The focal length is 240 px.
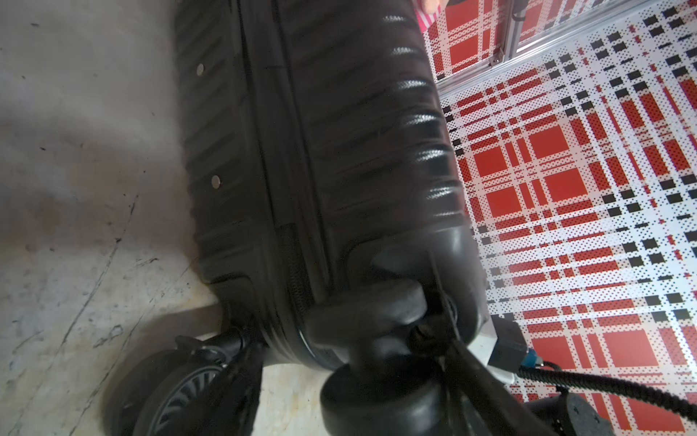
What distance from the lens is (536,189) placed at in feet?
2.060

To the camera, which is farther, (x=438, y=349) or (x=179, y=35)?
(x=179, y=35)

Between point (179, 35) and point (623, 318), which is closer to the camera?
point (179, 35)

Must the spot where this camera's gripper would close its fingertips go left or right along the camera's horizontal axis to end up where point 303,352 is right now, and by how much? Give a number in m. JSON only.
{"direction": "left", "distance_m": 0.031}

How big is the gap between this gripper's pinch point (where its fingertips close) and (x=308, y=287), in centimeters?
6.1

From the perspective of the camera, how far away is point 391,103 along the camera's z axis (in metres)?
0.130

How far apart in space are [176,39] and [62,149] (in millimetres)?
148

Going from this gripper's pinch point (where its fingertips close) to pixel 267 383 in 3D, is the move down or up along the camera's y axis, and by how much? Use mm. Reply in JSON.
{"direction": "down", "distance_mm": 108}

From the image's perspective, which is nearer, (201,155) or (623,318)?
(201,155)

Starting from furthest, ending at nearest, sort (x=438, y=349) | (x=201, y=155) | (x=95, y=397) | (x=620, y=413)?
(x=620, y=413), (x=201, y=155), (x=95, y=397), (x=438, y=349)

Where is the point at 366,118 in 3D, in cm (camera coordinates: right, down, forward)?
(0.8, -4.9, 13.3)

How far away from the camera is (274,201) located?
6.14 inches

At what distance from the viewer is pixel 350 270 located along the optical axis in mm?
138

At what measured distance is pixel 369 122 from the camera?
5.22 inches

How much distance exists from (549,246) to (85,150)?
2.636ft

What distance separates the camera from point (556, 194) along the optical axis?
608 mm

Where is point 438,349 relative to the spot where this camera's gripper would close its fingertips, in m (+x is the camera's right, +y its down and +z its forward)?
(0.036, 0.002, 0.006)

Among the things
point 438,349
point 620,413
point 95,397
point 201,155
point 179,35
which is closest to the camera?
point 438,349

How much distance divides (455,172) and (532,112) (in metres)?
0.720

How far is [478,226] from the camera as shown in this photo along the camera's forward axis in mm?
678

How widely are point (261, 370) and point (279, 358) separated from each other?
3.67 inches

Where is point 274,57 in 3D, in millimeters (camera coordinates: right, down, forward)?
(-50, -97, 160)

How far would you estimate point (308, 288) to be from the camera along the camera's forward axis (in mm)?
149

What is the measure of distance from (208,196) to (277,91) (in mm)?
98

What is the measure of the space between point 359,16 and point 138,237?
0.670ft

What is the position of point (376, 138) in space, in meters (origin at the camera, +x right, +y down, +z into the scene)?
(0.014, -0.038, 0.131)

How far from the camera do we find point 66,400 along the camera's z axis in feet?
0.431
